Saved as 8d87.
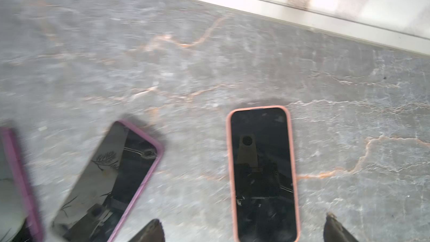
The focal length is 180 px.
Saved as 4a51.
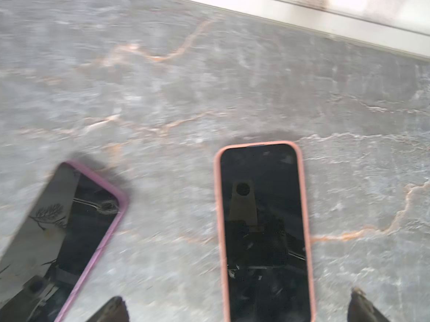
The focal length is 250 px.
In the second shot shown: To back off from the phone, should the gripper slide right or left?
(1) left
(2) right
2
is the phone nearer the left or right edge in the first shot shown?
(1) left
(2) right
1
